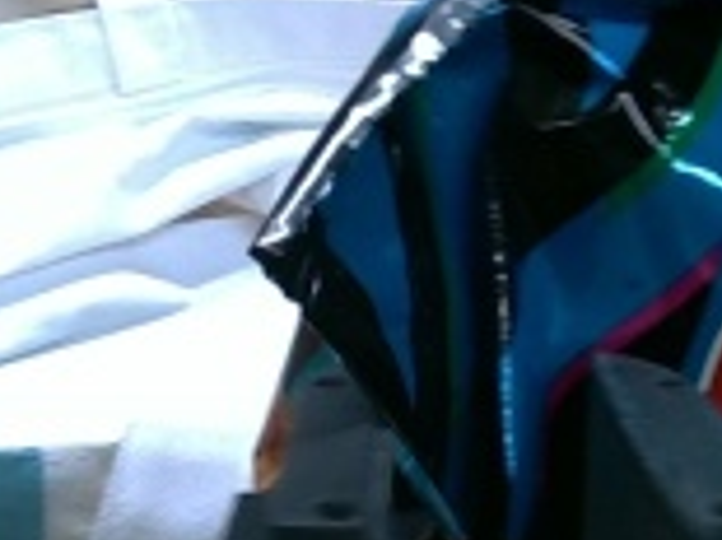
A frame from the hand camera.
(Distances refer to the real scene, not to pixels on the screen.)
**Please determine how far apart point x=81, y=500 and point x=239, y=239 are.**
22.3 cm.

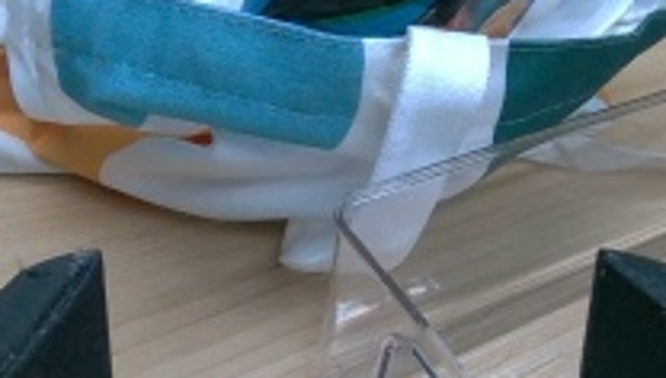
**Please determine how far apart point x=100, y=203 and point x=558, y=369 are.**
19.0 cm.

